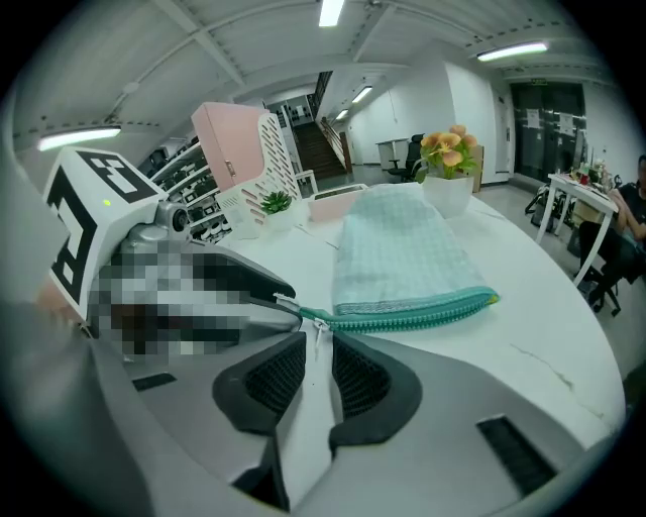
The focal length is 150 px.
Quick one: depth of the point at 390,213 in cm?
17.4cm.

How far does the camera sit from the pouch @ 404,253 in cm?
14.0cm.

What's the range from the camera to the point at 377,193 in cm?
18.3cm.

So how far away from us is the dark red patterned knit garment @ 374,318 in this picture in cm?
I can't spot any dark red patterned knit garment.

